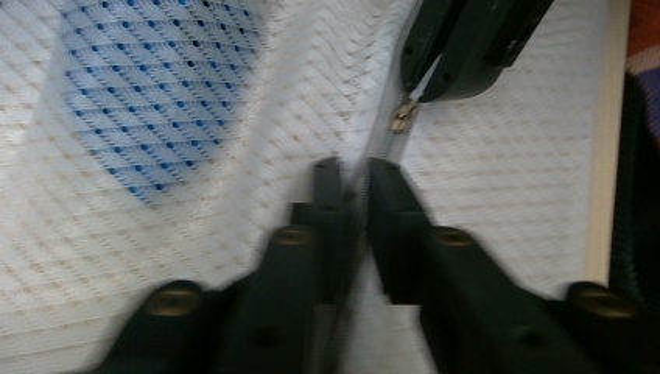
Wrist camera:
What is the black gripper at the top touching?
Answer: The zipper's metal pull
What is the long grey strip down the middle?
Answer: It is a zipper on a piece of white fabric.
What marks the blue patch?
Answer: It has rows of small dark blue dots and crossing diagonal lines.
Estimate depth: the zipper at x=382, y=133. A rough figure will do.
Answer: 11 centimeters
